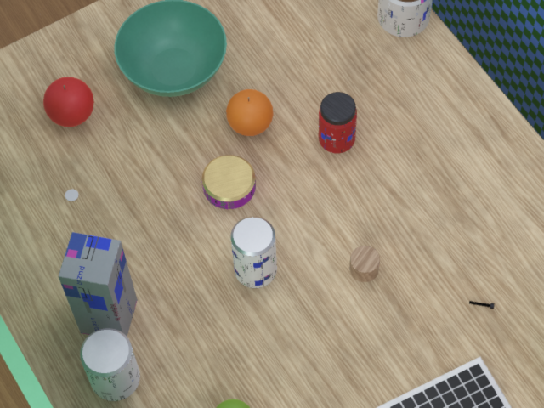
[request] Estimate how far from the lens the can seen at <229, 182> is. Report lengths in m. Roughly is fine.
[reply] 2.1
[request] How far is the box seen at <98, 284> from where the picture was taken? Report lengths in m. Roughly is fine.
[reply] 1.8
[request] What depth would a depth sensor at the camera report for the cylinder seen at <364, 263>? Report lengths in m. Roughly is fine.
[reply] 2.0
[request] Is the spot at pixel <536, 138> at less than 1 m from the camera?
[reply] No.
[request] Please tell me the depth of the spot at pixel <51, 98> as seen from the camera. Report lengths in m. Roughly is fine.
[reply] 2.1
